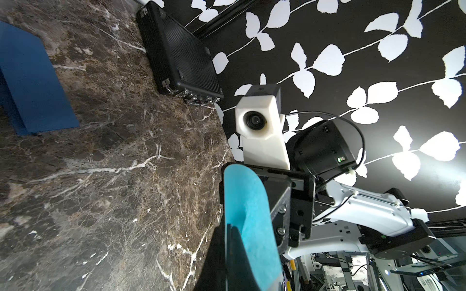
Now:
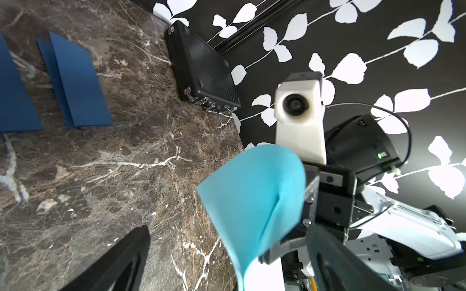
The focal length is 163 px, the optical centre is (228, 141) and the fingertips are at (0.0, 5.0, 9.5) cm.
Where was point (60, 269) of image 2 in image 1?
out of view
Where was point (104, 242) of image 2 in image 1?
[78, 261]
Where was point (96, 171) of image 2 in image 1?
[63, 182]
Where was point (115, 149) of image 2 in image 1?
[84, 154]
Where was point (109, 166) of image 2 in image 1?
[78, 176]
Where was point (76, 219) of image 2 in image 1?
[40, 241]
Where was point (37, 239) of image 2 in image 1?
out of view
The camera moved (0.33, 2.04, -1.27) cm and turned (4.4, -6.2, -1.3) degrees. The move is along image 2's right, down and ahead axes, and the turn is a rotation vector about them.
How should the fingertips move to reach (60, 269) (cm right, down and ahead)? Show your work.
In image 1: out of view, so can't triangulate
Depth ≈ 17.5 cm
Right of the camera ≈ -18.1 cm
Down from the camera ≈ 12.9 cm
Offset = (right, down, depth) − fingertips = (-18.1, 12.9, 17.5) − (0.0, 5.0, 9.5) = (-18.1, 7.9, 8.0) cm
Between the fingers? no
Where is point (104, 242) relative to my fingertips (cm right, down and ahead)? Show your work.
In image 1: (78, 261)
Lens distortion: small
Corrected for the turn = (78, 261) rotated by (-4.4, 6.2, 1.3) degrees = (98, 266)
Disparity in y = 266 − 242 = 24 px
Pixels from centre = 266 − 141 = 125 px
Depth = (focal length × move down − pixels from centre × move ahead) ÷ disparity = (163 × 2.04 − 125 × (-1.27)) ÷ 24 = (332.52 − (-158.75)) ÷ 24 = 491.27 ÷ 24 = 20.5 cm
Right of the camera ≈ -15.7 cm
Down from the camera ≈ 12.0 cm
Offset = (right, down, depth) − fingertips = (-15.7, 12.0, 20.5) − (0.0, 5.0, 9.5) = (-15.7, 7.0, 11.0) cm
Between the fingers? no
